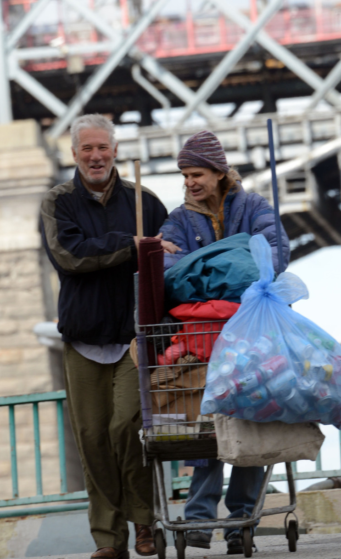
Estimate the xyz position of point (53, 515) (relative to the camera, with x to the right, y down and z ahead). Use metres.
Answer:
(-0.76, 1.53, 12.04)

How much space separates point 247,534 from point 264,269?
1129 millimetres

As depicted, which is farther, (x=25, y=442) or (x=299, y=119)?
(x=299, y=119)

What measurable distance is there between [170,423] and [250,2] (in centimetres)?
3534

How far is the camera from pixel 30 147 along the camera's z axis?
108 feet

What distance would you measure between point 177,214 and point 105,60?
33805 mm

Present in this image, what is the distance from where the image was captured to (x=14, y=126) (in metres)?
33.0

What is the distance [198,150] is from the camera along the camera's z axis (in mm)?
8520

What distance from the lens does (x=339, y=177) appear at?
1580 inches

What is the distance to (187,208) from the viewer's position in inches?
348

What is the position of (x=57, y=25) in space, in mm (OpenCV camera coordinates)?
(-2663, -5946, 43613)

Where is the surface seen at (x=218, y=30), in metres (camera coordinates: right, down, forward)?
(1.10, -5.68, 42.32)

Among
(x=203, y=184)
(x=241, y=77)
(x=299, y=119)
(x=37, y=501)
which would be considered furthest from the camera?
(x=241, y=77)

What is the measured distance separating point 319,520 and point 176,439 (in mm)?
4342

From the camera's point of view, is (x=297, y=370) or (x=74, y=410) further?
(x=74, y=410)

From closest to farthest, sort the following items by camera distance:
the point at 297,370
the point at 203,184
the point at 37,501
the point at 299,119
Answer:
1. the point at 297,370
2. the point at 203,184
3. the point at 37,501
4. the point at 299,119

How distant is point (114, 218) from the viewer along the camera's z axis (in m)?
9.40

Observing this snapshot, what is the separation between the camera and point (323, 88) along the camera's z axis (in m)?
40.1

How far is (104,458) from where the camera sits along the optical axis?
9.21 metres

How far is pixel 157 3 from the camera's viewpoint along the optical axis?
4136 cm

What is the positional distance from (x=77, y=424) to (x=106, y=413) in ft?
0.50

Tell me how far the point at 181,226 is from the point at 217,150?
18.2 inches
